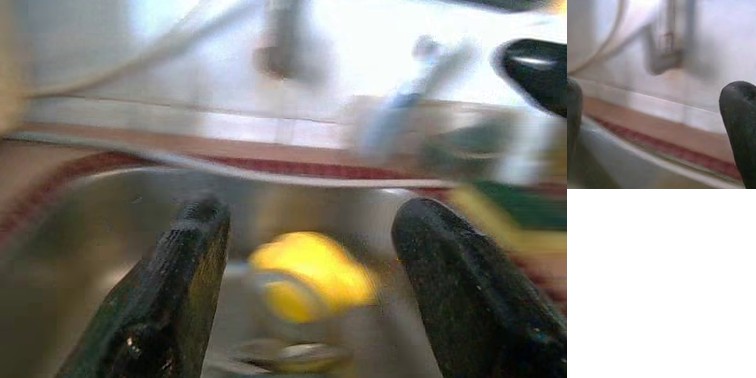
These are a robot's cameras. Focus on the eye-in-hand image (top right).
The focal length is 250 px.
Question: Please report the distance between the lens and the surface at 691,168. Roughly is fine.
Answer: 32 centimetres

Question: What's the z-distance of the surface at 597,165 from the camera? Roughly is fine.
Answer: 41 centimetres

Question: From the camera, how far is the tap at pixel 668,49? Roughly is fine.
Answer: 34 centimetres

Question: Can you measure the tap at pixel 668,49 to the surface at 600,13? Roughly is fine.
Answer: 17 centimetres

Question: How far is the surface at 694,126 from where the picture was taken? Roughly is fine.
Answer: 41 centimetres

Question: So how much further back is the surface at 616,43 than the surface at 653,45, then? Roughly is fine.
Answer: 11 centimetres

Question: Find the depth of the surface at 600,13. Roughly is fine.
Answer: 44 centimetres

